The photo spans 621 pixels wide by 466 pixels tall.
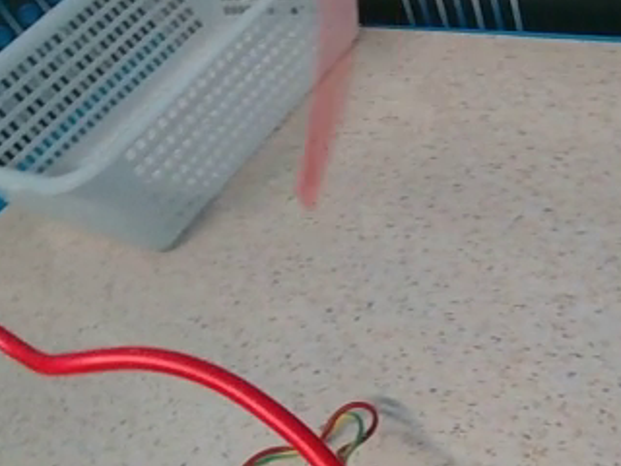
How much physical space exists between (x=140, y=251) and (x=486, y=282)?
0.28 m

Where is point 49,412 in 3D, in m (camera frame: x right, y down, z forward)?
(-0.168, 0.117, 0.502)

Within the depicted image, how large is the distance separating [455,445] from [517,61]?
323 mm

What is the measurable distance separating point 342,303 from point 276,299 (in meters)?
0.05

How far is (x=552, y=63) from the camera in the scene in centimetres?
54.8

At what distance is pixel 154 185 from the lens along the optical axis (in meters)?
0.53

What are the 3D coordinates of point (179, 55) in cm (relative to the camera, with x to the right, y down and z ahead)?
(-12.6, -17.3, 79.2)

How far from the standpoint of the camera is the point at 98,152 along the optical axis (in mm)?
723

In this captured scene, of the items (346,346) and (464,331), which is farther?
(346,346)

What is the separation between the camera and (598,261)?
0.40m

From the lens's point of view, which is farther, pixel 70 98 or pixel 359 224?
pixel 70 98

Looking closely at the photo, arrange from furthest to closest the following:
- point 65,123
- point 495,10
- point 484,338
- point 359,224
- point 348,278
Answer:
1. point 65,123
2. point 495,10
3. point 359,224
4. point 348,278
5. point 484,338

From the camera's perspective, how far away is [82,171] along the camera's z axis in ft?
1.59

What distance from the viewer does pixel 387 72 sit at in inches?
24.80

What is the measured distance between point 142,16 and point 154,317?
359 mm

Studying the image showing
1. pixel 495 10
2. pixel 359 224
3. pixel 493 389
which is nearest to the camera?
pixel 493 389

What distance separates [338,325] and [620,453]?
0.18m

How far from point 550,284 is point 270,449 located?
0.17m

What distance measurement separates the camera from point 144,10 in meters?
0.77

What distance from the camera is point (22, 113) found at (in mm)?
701

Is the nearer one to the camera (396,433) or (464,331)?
(396,433)

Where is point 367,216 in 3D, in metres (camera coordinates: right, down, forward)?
(0.039, -0.010, 0.511)

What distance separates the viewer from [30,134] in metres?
0.71
